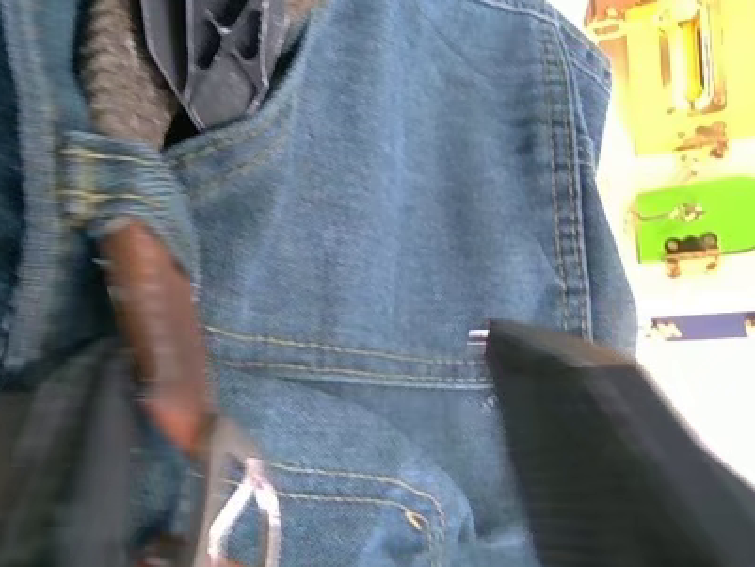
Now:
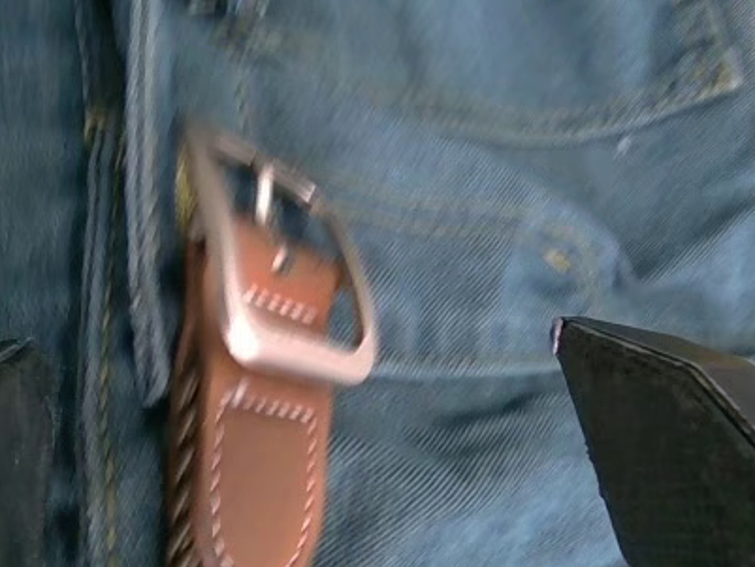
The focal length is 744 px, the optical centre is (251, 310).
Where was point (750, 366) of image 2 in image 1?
on the gripper
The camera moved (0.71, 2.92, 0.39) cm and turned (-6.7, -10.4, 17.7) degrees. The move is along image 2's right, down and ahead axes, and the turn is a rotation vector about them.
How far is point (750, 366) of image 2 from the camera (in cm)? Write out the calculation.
In image 1: it moves with the camera, so can't triangulate
Depth by eye ≈ 7.5 cm
